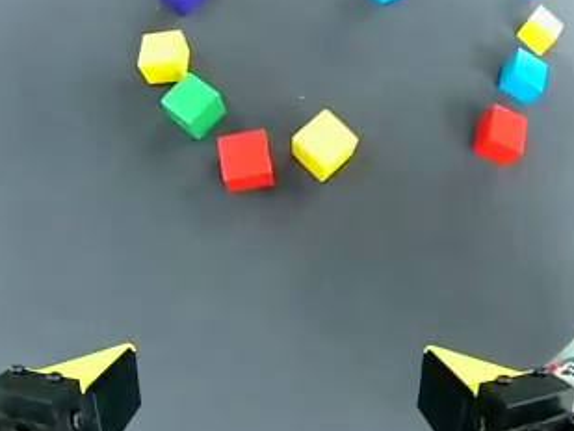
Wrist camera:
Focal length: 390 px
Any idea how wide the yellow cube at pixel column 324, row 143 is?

3.6 centimetres

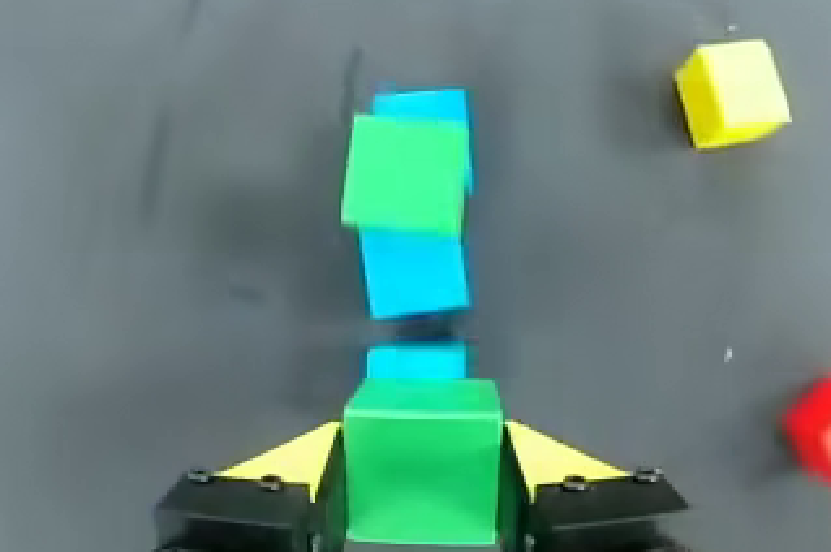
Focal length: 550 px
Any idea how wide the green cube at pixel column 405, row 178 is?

3.2 centimetres

